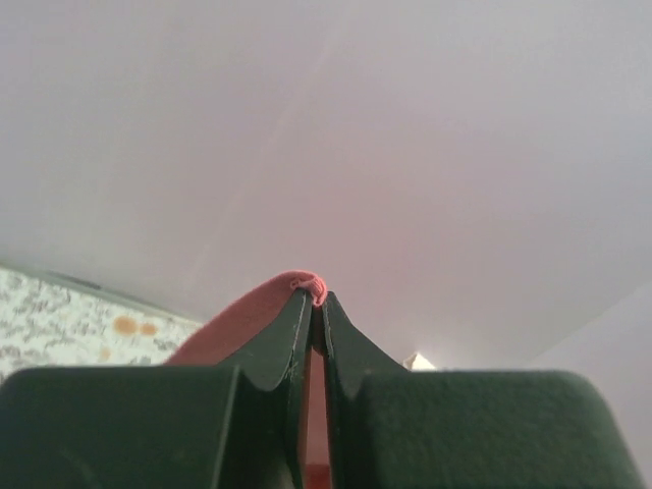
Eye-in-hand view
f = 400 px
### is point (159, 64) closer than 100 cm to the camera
Yes.

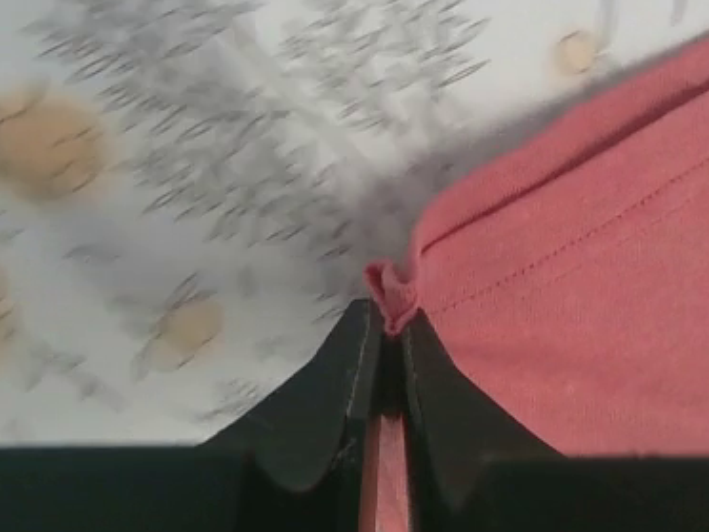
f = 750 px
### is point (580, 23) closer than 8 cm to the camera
No.

